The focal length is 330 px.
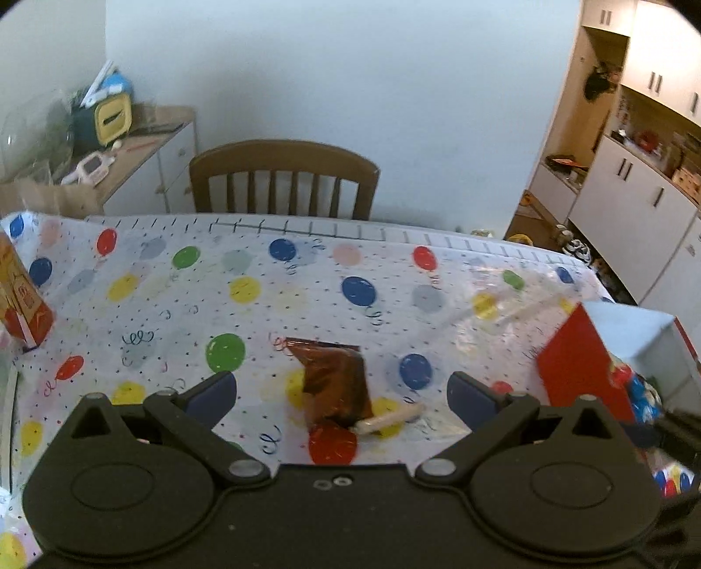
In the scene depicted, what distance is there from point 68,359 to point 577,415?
429 millimetres

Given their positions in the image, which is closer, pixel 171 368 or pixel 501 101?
pixel 171 368

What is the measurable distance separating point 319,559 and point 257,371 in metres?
0.286

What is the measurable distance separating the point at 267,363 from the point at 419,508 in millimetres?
286

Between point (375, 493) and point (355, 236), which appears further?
point (355, 236)

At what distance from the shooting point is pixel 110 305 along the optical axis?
0.335 meters

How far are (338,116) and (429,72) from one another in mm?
335

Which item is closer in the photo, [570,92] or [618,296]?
[618,296]

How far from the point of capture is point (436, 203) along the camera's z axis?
1.196m

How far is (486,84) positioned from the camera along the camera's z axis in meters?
0.845

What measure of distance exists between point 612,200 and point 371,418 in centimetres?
238.9

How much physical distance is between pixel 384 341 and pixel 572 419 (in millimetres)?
291

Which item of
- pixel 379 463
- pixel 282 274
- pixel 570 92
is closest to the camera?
pixel 379 463

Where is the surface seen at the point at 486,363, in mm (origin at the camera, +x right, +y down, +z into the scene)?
(165, 76, 352)

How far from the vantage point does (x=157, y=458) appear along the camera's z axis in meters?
0.056

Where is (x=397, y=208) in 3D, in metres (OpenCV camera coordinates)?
(0.202, -0.344, 1.208)

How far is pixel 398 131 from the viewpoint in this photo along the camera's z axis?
0.981 metres

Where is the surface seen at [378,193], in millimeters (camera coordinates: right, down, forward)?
(125, -387, 1156)

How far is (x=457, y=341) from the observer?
370 mm

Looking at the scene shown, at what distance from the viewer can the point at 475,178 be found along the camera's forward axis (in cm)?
111.8

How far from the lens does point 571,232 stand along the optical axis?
2.116 metres

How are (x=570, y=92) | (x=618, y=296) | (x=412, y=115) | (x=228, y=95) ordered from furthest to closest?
(x=570, y=92) → (x=618, y=296) → (x=412, y=115) → (x=228, y=95)

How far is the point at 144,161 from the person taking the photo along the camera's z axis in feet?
1.991
